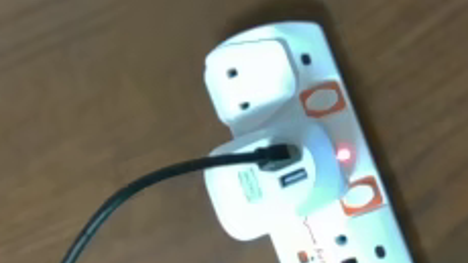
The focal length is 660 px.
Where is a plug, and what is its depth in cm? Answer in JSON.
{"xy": [269, 190], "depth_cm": 32.8}
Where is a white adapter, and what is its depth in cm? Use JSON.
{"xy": [310, 200], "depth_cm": 32.5}
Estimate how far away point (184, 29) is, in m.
0.40
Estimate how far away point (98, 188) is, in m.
0.42
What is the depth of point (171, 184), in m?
0.40
